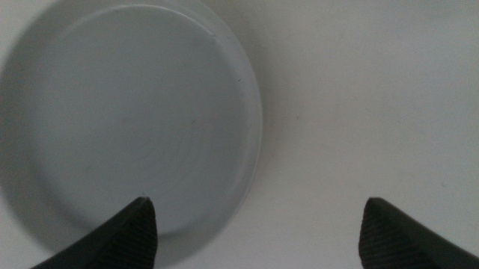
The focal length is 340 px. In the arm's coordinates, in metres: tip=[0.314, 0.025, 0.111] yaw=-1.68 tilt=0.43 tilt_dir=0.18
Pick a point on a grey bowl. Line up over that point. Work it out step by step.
Grey bowl: at (128, 119)
Spot straight below the gripper: (269, 195)
Offset right in the image ≈ -0.096 m
Offset up in the image ≈ 0.051 m
Image right, in the arm's axes = (cos(yaw), sin(yaw)) = (cos(-1.68), sin(-1.68)) = (-0.109, -0.994)
Image up, in the arm's axes = (-sin(yaw), cos(yaw)) = (0.994, -0.109)
Move = offset right * image right + offset up * image up = -0.096 * (-0.109, -0.994) + 0.051 * (0.994, -0.109) = (0.061, 0.090) m
Goal = tip + move = (0.314, 0.025) + (0.061, 0.090) = (0.375, 0.115) m
Length of the move = sqrt(0.061^2 + 0.090^2) = 0.109 m
Lined up before moving (within 0.02 m)? 0.109 >= 0.02, so no
